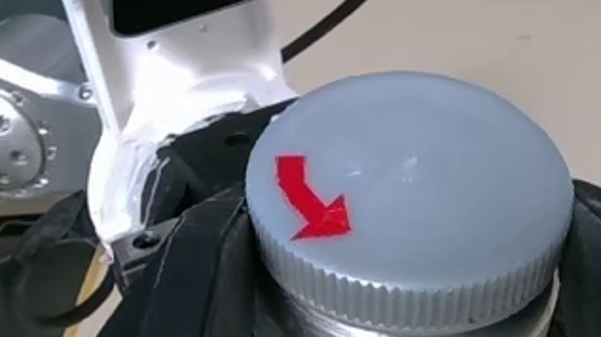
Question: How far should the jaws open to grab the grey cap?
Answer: 5.0cm

